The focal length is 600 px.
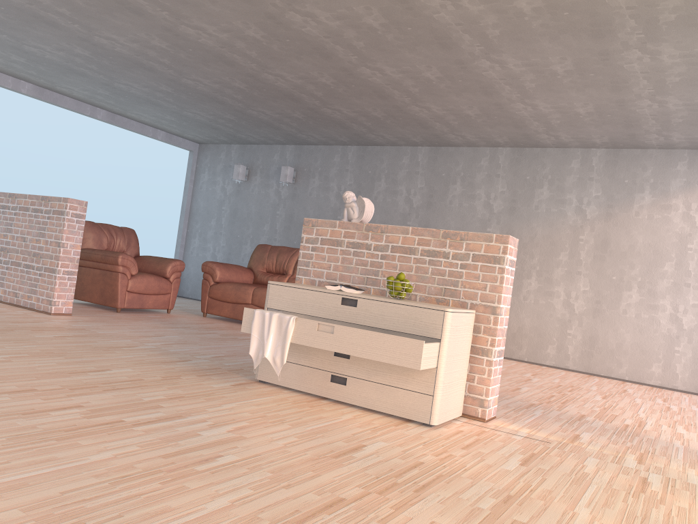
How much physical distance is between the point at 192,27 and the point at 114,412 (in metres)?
3.31

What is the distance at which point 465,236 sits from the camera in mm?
3528

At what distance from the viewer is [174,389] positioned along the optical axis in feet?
10.3

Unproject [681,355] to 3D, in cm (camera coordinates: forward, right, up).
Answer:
(611, 336, -95)

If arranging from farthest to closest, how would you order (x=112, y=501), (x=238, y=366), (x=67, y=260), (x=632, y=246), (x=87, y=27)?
(x=632, y=246), (x=67, y=260), (x=87, y=27), (x=238, y=366), (x=112, y=501)

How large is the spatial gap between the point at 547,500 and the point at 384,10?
3133 millimetres

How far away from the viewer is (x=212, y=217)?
9425 millimetres

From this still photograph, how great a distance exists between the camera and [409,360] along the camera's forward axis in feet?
9.57

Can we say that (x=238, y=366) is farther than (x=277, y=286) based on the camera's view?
Yes

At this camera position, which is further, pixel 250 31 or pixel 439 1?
pixel 250 31

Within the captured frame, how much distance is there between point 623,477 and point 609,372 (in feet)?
13.5

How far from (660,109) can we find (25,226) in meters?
5.80

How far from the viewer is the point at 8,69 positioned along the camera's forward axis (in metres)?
6.74

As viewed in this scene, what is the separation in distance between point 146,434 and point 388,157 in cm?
614

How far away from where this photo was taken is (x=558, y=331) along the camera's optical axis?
6717mm

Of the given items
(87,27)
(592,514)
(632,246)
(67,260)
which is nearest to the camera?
(592,514)

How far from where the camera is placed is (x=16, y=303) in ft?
18.5

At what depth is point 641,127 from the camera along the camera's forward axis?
18.8ft

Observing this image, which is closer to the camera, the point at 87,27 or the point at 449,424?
the point at 449,424

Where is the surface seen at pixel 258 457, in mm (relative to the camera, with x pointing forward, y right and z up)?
(2232, -333, -721)

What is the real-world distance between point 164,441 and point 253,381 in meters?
1.37

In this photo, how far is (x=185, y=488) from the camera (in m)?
1.85

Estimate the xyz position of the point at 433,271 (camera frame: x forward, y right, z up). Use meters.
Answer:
(3.61, 0.50, -0.05)
